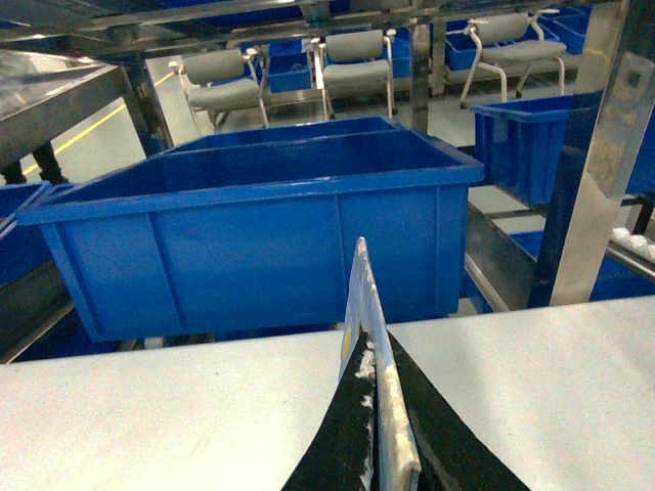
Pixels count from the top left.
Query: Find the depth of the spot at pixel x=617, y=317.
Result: 36.7 cm.
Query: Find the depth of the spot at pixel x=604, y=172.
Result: 31.5 cm.
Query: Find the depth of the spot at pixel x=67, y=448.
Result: 31.9 cm.
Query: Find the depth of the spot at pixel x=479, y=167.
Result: 39.3 cm.
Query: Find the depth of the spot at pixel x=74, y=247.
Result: 43.3 cm.
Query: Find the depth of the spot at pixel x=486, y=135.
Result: 94.8 cm.
